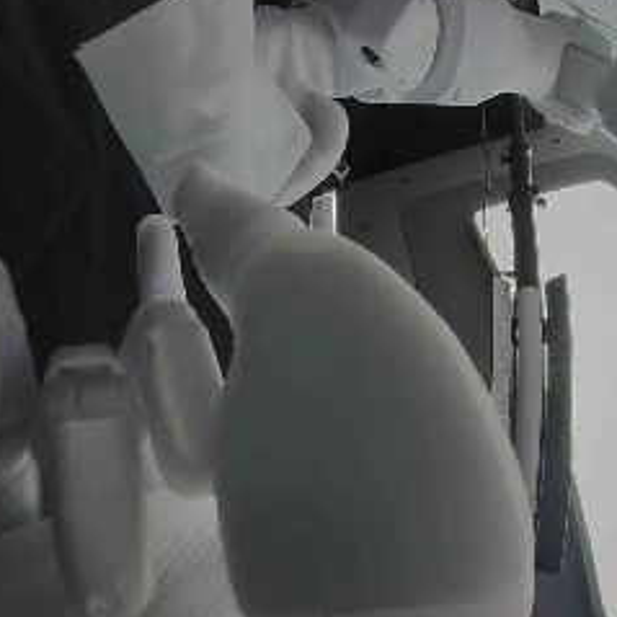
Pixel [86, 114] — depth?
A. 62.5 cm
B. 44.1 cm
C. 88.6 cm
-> A
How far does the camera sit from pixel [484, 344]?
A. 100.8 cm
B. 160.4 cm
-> B
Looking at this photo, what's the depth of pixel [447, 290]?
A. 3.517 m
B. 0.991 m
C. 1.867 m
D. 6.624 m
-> C
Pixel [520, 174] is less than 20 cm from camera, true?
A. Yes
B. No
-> B
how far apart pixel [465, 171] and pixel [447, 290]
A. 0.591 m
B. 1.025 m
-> B
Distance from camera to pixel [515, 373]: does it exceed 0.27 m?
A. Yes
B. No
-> A
